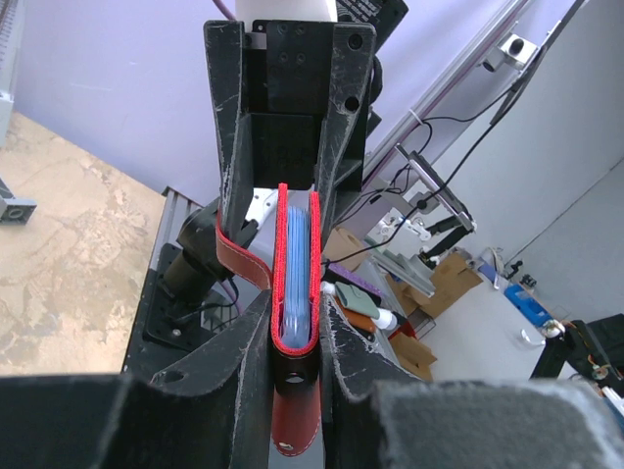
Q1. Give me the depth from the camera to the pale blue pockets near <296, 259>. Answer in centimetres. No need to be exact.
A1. 13 cm

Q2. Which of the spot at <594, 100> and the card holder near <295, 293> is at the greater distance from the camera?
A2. the spot at <594, 100>

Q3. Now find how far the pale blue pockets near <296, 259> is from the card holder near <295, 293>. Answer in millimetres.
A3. 15 mm

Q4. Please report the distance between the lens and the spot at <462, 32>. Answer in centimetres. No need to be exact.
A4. 71 cm

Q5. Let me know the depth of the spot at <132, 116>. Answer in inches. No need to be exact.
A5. 27 in

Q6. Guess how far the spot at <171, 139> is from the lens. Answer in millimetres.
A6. 714 mm

